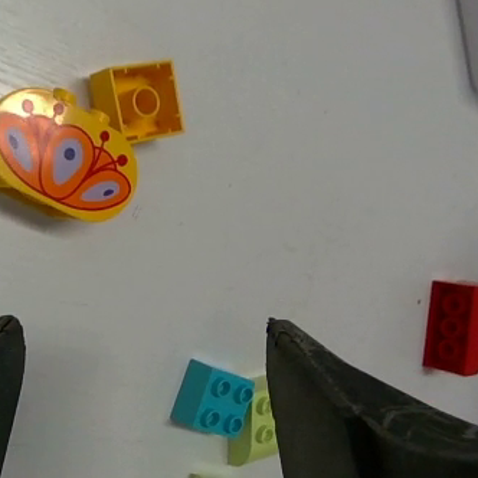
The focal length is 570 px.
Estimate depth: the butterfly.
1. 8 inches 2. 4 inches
1
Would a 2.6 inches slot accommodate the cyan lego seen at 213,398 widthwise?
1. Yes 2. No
1
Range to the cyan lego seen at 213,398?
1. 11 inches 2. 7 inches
1
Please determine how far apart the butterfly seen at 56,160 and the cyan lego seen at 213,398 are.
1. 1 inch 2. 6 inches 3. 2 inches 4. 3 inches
2
